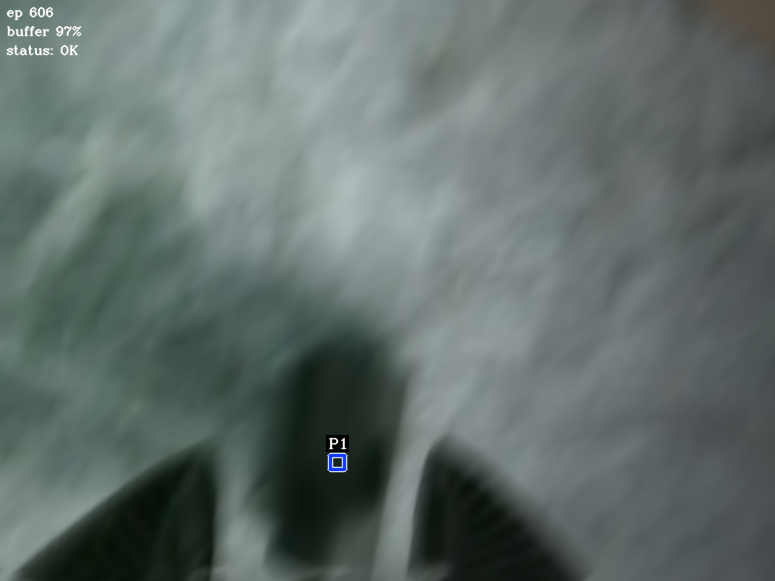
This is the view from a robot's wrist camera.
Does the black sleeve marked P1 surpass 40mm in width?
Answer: no
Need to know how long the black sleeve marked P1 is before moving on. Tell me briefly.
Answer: Estimated 34mm.
